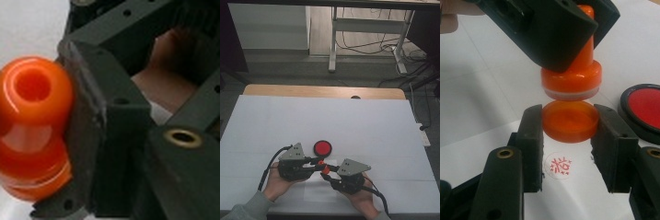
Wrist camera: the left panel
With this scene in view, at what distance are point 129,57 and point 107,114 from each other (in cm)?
9.2

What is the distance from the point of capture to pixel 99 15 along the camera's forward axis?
160 millimetres

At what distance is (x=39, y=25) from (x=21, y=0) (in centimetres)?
3.1

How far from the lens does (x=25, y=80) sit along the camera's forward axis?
0.104 metres

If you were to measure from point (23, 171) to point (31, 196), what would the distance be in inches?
0.53

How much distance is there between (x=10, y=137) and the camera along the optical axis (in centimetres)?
10.2

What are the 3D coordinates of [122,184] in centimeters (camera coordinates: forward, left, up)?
(9.4, -0.2, -1.6)

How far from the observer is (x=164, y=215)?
8.3 centimetres

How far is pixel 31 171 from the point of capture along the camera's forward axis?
112 mm

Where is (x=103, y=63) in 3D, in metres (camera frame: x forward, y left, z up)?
(0.105, 0.002, 0.011)

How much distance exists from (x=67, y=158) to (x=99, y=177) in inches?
0.90

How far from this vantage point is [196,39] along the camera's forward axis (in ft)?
0.660

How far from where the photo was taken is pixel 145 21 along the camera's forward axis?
6.07 inches

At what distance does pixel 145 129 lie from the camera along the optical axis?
9.0 centimetres

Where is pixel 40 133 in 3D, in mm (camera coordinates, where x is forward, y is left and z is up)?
(103, 17, -6)

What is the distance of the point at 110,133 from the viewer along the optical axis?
8.8cm

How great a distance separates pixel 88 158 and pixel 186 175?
1.10 inches
